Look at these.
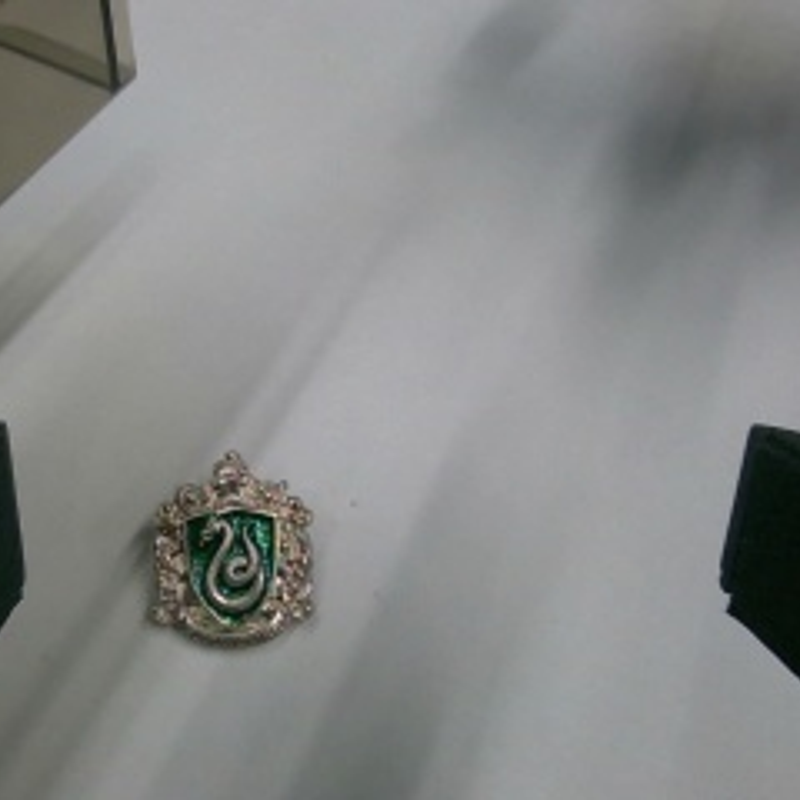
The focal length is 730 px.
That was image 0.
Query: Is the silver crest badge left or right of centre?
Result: left
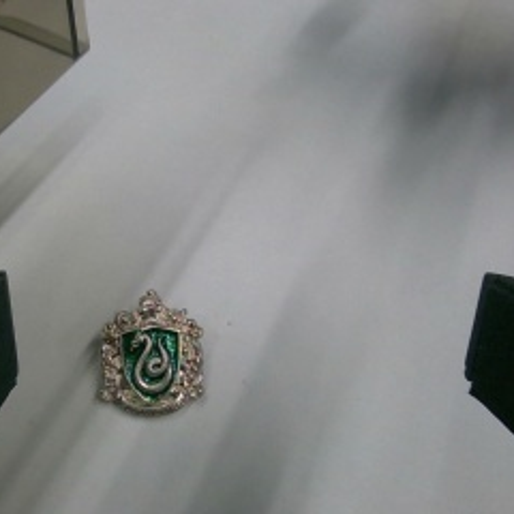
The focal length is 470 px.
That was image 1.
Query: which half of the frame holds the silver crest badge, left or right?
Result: left
